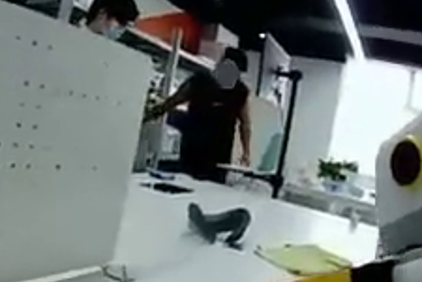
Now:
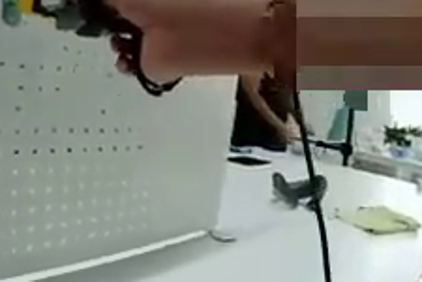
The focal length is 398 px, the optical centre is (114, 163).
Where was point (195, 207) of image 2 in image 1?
[89, 239]
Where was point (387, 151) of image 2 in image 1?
[320, 185]
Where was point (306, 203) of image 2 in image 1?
[225, 239]
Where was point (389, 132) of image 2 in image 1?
[323, 166]
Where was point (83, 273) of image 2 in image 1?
out of view
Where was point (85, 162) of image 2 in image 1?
out of view
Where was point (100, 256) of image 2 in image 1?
out of view
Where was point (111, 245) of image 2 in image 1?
out of view
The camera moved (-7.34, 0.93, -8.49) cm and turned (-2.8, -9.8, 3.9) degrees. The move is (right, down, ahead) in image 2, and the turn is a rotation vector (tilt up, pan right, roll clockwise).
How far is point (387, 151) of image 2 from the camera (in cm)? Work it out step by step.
Same point in image 1: (320, 185)
Lens distortion: too large to triangulate
Estimated depth ~ 305.7 cm
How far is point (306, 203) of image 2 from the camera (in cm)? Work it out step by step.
Same point in image 1: (225, 239)
Lens distortion: too large to triangulate
Estimated depth ~ 104.9 cm
